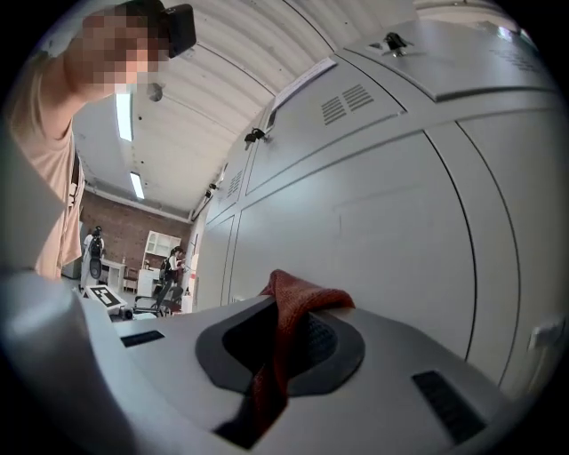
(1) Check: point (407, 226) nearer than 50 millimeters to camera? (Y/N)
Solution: N
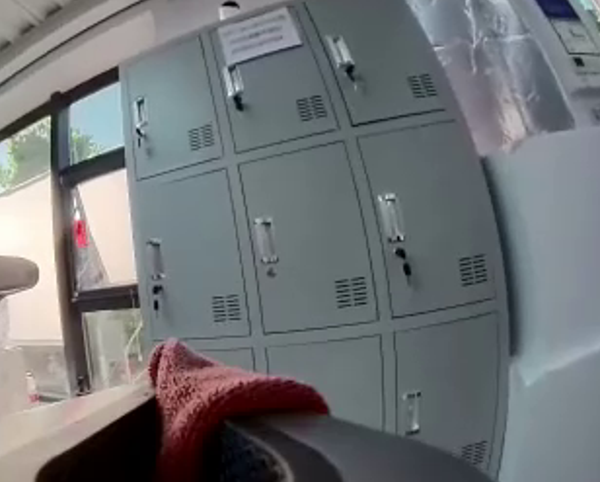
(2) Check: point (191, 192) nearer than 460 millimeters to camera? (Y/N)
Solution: N
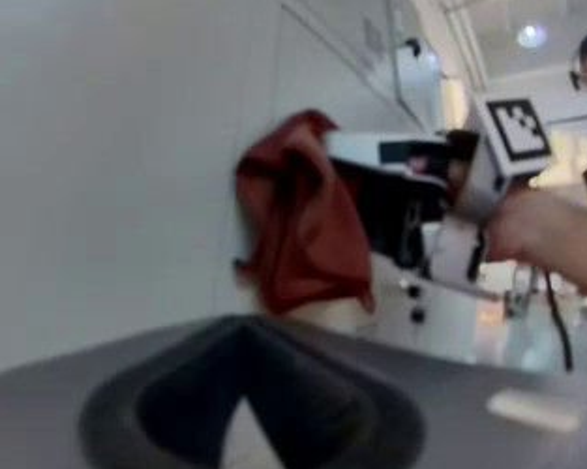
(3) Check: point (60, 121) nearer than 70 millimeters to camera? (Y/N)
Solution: N
